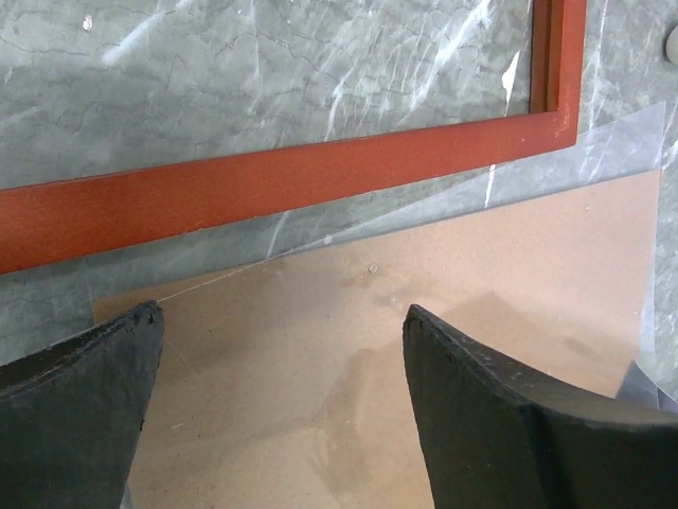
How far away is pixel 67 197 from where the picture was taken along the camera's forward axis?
0.112m

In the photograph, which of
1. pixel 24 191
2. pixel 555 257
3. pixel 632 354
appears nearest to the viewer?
pixel 24 191

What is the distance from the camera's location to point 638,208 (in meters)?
0.359

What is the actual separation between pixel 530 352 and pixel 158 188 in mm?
259

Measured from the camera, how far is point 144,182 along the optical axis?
0.124 metres

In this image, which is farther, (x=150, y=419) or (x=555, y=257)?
(x=555, y=257)

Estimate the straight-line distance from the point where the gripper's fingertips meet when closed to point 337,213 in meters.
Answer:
0.058

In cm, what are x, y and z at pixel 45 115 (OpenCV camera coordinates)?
(-8.2, -3.9, 12.0)

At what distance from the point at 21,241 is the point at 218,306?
7.0cm

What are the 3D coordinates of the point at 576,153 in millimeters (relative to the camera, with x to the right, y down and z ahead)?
(147, -63, 297)

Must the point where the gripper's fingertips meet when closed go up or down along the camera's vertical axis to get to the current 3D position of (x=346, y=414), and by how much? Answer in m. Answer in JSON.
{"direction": "down", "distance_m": 0.056}

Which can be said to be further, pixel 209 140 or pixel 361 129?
pixel 361 129

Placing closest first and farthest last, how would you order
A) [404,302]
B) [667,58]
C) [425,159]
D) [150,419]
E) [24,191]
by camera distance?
1. [24,191]
2. [150,419]
3. [425,159]
4. [404,302]
5. [667,58]

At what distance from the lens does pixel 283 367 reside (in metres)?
0.187

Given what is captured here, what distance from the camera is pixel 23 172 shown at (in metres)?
0.120

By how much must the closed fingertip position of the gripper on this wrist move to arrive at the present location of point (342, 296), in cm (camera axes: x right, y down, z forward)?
(2.1, 0.0, 5.0)

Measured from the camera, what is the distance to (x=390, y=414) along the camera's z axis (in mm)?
231

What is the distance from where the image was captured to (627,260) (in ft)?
1.199

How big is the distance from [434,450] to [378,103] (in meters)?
0.137

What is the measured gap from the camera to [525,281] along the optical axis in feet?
0.921

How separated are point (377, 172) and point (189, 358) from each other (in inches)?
3.86

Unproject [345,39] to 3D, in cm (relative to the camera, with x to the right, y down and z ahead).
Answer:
(0.2, -8.3, 17.8)

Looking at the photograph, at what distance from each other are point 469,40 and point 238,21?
0.392 feet

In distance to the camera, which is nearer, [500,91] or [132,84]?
[132,84]

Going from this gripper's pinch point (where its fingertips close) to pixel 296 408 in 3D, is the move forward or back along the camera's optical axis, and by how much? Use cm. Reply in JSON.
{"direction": "forward", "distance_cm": 4.7}

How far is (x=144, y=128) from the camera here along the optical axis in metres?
0.137

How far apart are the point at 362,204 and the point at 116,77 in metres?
0.107
